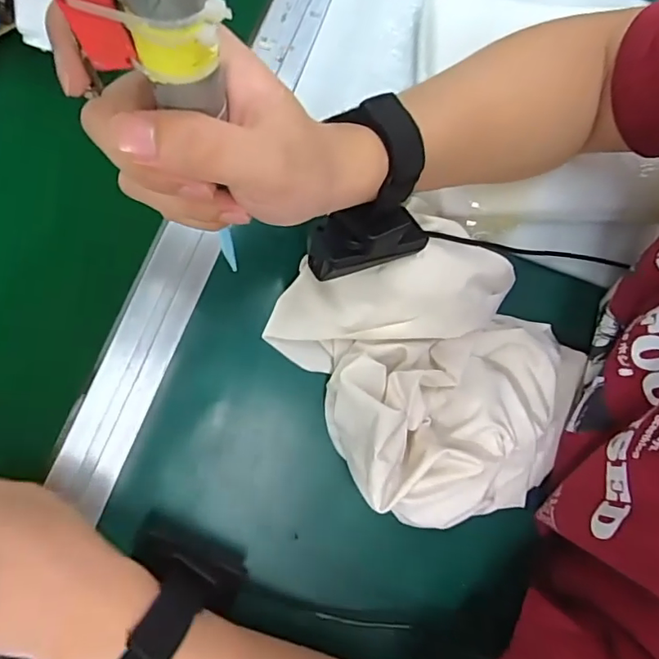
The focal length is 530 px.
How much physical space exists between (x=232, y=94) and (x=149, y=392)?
0.22 meters

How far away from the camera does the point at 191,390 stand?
364 mm

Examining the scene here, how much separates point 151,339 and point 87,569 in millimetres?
147

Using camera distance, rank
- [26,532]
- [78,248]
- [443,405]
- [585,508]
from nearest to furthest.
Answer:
[26,532] → [585,508] → [443,405] → [78,248]

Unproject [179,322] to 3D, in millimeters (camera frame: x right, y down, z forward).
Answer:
(-102, -5, 362)

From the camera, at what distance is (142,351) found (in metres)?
0.36

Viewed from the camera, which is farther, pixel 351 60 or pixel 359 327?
pixel 351 60

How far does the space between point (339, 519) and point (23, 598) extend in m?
0.20

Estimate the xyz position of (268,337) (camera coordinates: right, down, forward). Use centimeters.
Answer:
(-4.2, 0.5, 37.0)

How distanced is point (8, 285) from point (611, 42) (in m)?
0.43

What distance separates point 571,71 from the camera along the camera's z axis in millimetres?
331

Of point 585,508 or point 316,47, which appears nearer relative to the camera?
point 585,508

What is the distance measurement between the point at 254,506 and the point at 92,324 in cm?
17.6

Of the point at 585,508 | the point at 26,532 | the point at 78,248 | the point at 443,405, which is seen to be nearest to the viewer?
the point at 26,532

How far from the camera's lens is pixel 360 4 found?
1.346 ft

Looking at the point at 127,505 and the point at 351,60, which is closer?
the point at 127,505

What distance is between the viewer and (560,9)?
1.374 ft

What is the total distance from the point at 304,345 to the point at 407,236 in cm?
10.7

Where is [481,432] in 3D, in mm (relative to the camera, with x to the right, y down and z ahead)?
(97, 65, 339)

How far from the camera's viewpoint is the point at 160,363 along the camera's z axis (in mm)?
360

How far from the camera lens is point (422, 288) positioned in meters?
0.34

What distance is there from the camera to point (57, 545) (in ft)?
0.88

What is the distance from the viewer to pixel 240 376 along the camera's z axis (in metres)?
0.37
